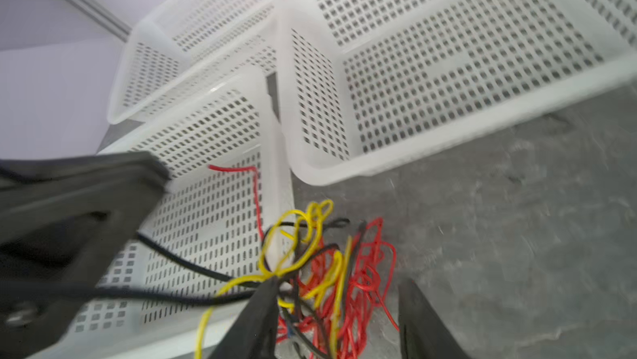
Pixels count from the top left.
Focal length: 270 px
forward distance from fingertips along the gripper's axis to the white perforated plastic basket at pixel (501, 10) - 30 centimetres
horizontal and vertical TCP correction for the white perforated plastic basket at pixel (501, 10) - Right: 20 centimetres; up: 7 centimetres
